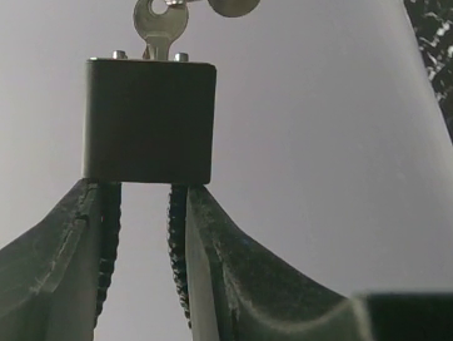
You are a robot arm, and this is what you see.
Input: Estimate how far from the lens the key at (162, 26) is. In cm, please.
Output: 14.0 centimeters
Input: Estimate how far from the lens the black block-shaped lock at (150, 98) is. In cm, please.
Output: 13.5 centimeters
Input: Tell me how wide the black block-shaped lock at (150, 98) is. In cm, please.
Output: 3.2 centimeters
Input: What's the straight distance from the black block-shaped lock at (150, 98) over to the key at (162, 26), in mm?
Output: 20 millimeters
